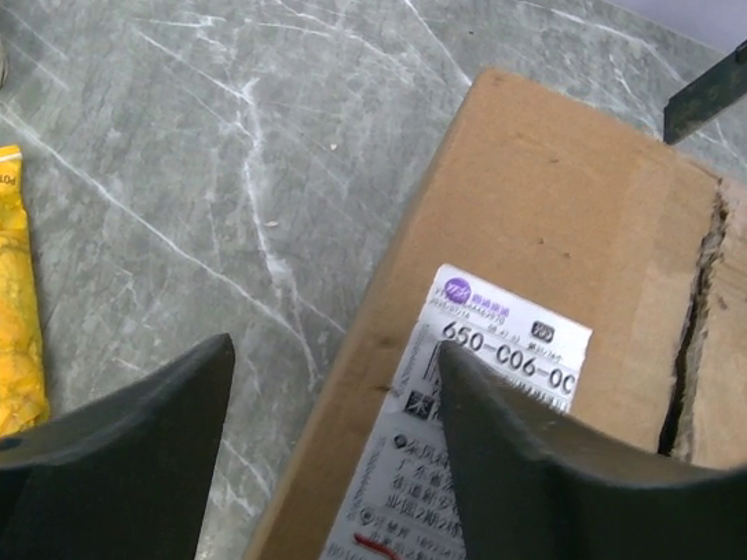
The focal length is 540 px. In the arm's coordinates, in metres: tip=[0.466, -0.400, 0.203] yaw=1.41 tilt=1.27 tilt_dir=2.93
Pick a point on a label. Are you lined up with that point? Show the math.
Label: pixel (394, 555)
Where the gripper would land, going straight down: (299, 431)
Offset right in the image ≈ 0.016 m
Offset up in the image ≈ -0.052 m
Image right, in the arm's axes = (cos(yaw), sin(yaw)) = (cos(1.41), sin(1.41)) = (0.160, 0.987)
Image up, in the arm's axes = (-sin(yaw), cos(yaw)) = (-0.987, 0.160)
Move = offset right × image right + offset up × image up = 0.016 × (0.160, 0.987) + (-0.052) × (-0.987, 0.160) = (0.054, 0.007) m
Target = tip + move = (0.466, -0.400) + (0.054, 0.007) = (0.520, -0.393) m
Distance to move = √(0.054² + 0.007²) = 0.054 m
Lined up (within 0.02 m)? 0.054 ≥ 0.02, so no
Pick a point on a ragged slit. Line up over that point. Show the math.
Ragged slit: pixel (676, 435)
Where the gripper would land, going straight down: (299, 431)
Offset right in the image ≈ 0.101 m
Offset up in the image ≈ -0.021 m
Image right, in the arm's axes = (cos(yaw), sin(yaw)) = (cos(1.41), sin(1.41)) = (0.160, 0.987)
Image up, in the arm's axes = (-sin(yaw), cos(yaw)) = (-0.987, 0.160)
Move = offset right × image right + offset up × image up = 0.101 × (0.160, 0.987) + (-0.021) × (-0.987, 0.160) = (0.037, 0.096) m
Target = tip + move = (0.466, -0.400) + (0.037, 0.096) = (0.503, -0.304) m
Distance to move = √(0.037² + 0.096²) = 0.103 m
Lined up to begin with (within 0.02 m)? 0.103 ≥ 0.02, so no
